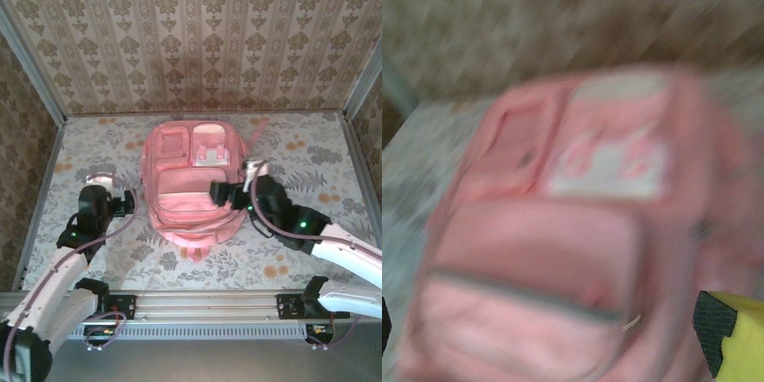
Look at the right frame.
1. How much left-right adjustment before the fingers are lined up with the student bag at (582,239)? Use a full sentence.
Compared with the fingertips, the student bag at (582,239) sits off to the side by 0.037 m right.
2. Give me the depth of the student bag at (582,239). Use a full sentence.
Measured from the camera, the student bag at (582,239) is 0.258 m away.
